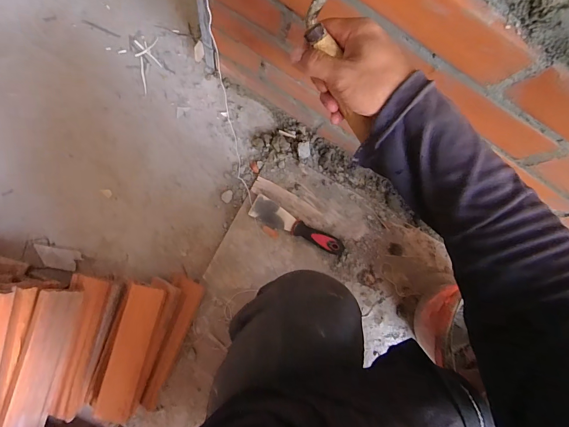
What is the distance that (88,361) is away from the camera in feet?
1.84

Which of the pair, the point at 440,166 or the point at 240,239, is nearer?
the point at 440,166

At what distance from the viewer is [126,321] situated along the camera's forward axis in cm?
55.3

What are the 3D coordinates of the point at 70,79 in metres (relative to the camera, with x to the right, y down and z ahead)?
(-0.414, -0.259, 0.636)

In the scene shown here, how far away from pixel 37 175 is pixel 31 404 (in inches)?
15.31

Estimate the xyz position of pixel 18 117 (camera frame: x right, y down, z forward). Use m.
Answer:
(-0.505, -0.181, 0.623)

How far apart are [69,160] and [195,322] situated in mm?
389

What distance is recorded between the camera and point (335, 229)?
0.68m

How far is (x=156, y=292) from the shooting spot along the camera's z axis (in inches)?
22.21

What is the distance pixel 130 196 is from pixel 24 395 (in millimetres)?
355

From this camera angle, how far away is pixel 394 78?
0.27 metres

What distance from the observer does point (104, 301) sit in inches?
22.60

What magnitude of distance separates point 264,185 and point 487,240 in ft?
1.44

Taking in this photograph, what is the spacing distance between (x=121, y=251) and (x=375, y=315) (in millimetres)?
521

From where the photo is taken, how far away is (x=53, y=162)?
61.8cm

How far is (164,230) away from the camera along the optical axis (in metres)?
0.64

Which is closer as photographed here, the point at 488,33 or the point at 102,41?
the point at 488,33

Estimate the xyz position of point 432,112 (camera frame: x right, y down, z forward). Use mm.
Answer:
(118, -81, 263)

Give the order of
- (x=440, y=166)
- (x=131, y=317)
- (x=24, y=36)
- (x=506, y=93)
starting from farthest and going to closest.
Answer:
(x=24, y=36), (x=131, y=317), (x=506, y=93), (x=440, y=166)

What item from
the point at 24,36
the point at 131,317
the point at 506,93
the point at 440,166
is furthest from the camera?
the point at 24,36

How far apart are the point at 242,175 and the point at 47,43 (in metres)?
0.45

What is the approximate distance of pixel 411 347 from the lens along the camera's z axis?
362 mm

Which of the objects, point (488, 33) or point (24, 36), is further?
point (24, 36)
